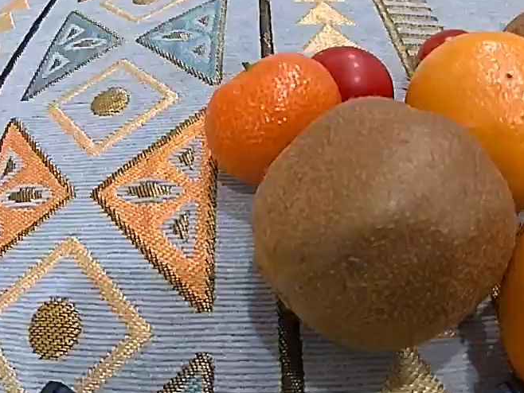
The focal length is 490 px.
the kiwi at pixel [386, 216] width (real):
5.4 cm
distance camera to the kiwi at pixel [386, 216]:
9.1 cm
